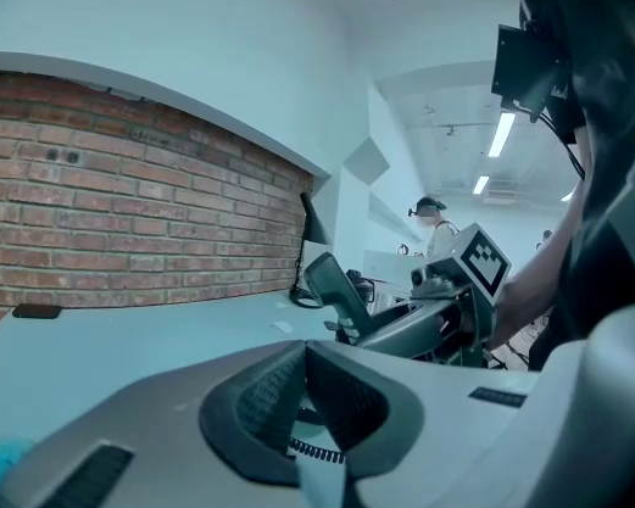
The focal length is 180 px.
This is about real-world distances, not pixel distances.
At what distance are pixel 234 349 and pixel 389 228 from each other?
248.6cm

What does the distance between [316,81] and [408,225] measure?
252.3 centimetres

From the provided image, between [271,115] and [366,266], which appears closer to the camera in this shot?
[271,115]

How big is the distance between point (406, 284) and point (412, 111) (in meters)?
2.476

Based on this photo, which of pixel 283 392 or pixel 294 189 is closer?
pixel 283 392

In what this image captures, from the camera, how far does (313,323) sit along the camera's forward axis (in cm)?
62.4

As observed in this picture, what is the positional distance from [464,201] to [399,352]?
6424 mm

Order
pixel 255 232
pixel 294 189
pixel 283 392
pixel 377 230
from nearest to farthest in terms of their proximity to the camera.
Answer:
pixel 283 392
pixel 255 232
pixel 294 189
pixel 377 230

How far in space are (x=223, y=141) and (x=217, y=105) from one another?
0.586 ft

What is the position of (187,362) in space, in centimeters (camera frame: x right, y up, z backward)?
(-26.7, -23.1, -30.1)

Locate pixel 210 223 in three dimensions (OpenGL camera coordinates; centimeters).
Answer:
(-40.6, 11.4, -62.5)

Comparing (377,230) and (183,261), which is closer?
(183,261)

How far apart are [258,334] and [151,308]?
0.377 metres

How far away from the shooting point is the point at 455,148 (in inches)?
108.04

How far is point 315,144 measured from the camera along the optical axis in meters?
0.845

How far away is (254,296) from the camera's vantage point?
31.64 inches

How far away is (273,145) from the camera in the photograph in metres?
0.695

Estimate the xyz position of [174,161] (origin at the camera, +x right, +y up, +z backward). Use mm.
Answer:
(-484, 316, -481)

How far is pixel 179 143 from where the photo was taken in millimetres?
479

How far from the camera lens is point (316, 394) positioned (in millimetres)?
95

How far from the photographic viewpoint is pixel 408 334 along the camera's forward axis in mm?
135

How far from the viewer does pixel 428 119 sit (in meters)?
2.191

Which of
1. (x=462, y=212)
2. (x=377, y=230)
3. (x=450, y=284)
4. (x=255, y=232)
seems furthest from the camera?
(x=462, y=212)
